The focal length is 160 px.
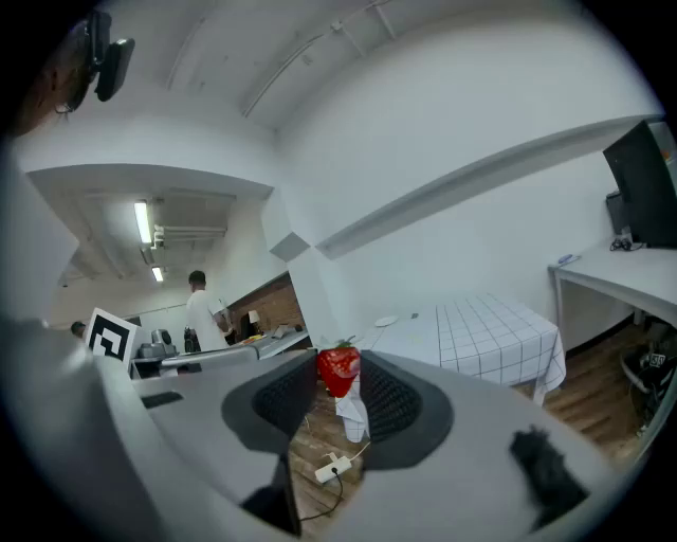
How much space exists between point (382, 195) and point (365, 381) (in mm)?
1075

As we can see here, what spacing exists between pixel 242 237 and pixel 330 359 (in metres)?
2.682

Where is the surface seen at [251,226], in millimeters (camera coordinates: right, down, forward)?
(-1263, -614, 2070)

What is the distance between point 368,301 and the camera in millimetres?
1280

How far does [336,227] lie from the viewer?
1.201m

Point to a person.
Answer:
[201,307]

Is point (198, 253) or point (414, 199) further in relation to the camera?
point (198, 253)

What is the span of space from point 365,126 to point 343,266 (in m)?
1.150

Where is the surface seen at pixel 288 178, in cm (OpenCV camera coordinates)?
(-52.7, -92.6, 146.5)

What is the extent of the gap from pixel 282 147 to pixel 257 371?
82.91 inches

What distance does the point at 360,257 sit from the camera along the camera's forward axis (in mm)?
1287

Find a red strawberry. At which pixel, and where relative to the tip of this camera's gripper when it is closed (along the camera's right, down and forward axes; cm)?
(339, 371), offset (0.6, 2.2, 0.0)

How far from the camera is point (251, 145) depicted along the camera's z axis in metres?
1.282

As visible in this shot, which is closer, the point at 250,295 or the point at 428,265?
the point at 428,265

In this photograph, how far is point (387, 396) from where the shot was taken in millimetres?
72

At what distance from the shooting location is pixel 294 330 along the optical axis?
5.356 feet

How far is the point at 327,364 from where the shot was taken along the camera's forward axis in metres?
0.108

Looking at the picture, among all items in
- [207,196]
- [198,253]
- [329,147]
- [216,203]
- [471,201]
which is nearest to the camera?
[471,201]

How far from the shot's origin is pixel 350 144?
3.466 feet
